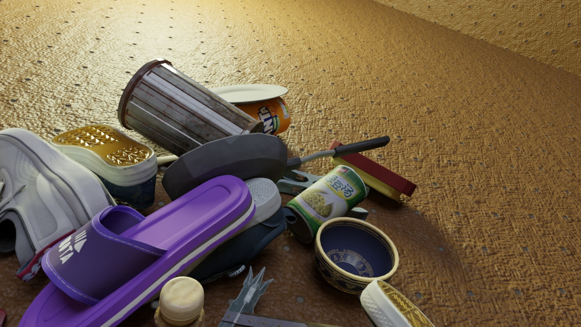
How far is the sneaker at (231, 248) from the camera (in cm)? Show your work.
Edge pixels: (274, 183), (203, 282)
True size parallel to the image plane ~ 15.1 cm
Apparent size = sqrt((274 - 203)**2 + (282 - 183)**2) = 122 px
Focal length ~ 420 px
Depth = focal length * true size / apparent size = 420 * 15.1 / 122 = 52.0 cm
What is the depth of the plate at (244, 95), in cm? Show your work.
Edge pixels: (216, 94), (287, 88)
True size parallel to the image plane ~ 13.7 cm
Apparent size = sqrt((287 - 216)**2 + (94 - 88)**2) = 71 px
Depth = focal length * true size / apparent size = 420 * 13.7 / 71 = 81.0 cm
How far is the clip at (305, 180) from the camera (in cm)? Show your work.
Edge pixels: (279, 191), (367, 211)
True size parallel to the image plane ~ 15.0 cm
Apparent size = sqrt((367 - 279)**2 + (211 - 191)**2) = 90 px
Depth = focal length * true size / apparent size = 420 * 15.0 / 90 = 70.0 cm
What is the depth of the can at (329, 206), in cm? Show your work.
Edge pixels: (290, 230), (358, 175)
True size parallel to the image plane ~ 13.3 cm
Apparent size = sqrt((358 - 290)**2 + (230 - 175)**2) = 87 px
Depth = focal length * true size / apparent size = 420 * 13.3 / 87 = 64.2 cm
